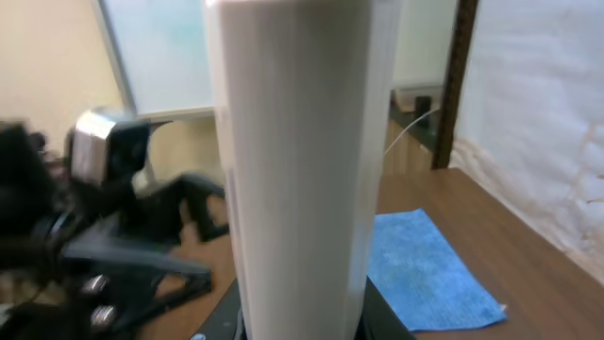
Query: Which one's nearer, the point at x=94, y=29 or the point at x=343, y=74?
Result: the point at x=343, y=74
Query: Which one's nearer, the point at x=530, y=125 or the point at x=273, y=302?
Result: the point at x=273, y=302
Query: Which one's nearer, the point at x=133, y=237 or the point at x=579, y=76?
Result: the point at x=133, y=237
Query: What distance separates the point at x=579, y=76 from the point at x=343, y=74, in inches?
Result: ~26.0 in
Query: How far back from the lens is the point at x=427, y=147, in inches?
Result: ~41.9 in
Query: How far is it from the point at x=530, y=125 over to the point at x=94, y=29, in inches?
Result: ~58.2 in
